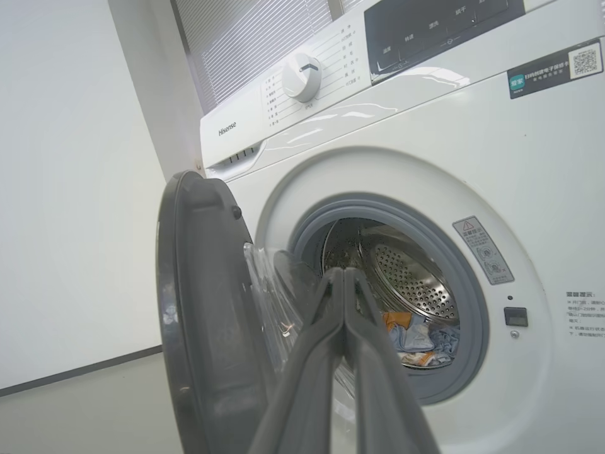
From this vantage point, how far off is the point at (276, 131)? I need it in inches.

Looks like 17.2 inches.

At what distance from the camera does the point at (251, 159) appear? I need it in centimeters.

Maybe 48.4 centimeters.

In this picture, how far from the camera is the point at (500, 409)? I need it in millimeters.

Its depth is about 334 millimeters.

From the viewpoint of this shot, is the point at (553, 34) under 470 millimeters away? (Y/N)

Y

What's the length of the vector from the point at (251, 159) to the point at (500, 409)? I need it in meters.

I get 0.472 meters.

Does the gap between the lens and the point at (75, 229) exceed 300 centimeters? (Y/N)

N

